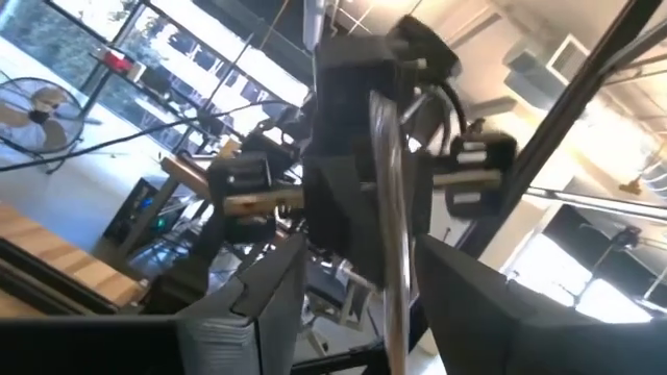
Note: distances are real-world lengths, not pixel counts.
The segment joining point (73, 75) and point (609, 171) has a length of 5.76 m.
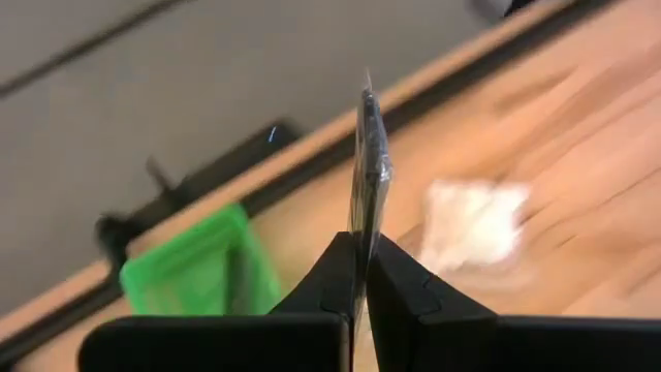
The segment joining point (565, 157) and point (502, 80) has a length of 0.10 m.
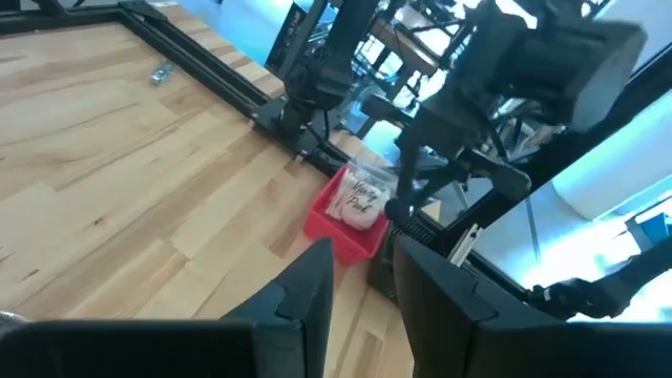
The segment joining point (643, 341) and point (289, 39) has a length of 2.56 m.
